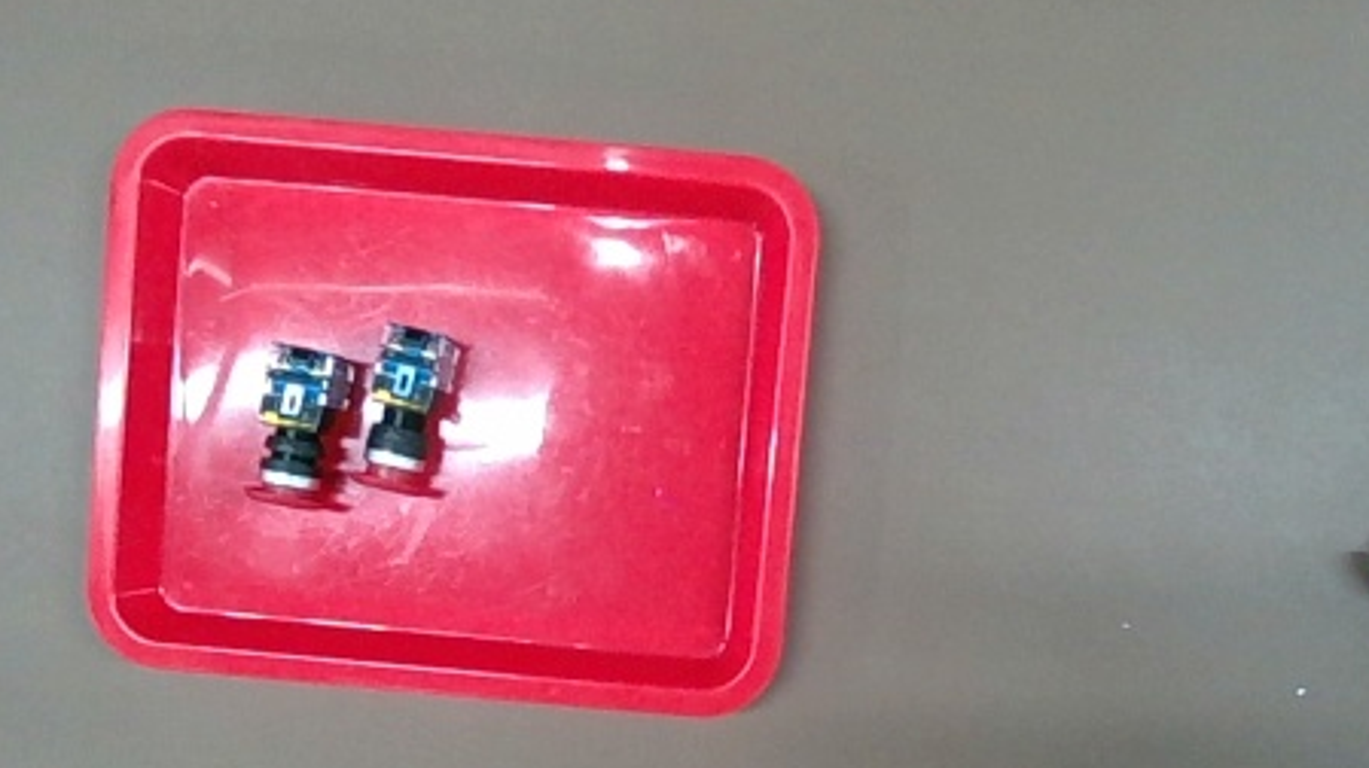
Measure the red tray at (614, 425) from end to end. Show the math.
Actual size ≈ 33.2 cm
Endpoints: (100, 384), (799, 443)
Size in the image = √((799 − 100)² + (443 − 384)²) = 701 px
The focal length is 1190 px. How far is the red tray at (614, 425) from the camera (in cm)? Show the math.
Depth = focal length × actual size ÷ size in the image = 1190 × 33.2 ÷ 701 = 56.4 cm
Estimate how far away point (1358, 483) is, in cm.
58.9
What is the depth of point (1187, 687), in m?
0.596
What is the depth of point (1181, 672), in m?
0.595
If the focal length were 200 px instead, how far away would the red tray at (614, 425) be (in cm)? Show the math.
Depth = focal length × actual size ÷ size in the image = 200 × 33.2 ÷ 701 = 9.5 cm
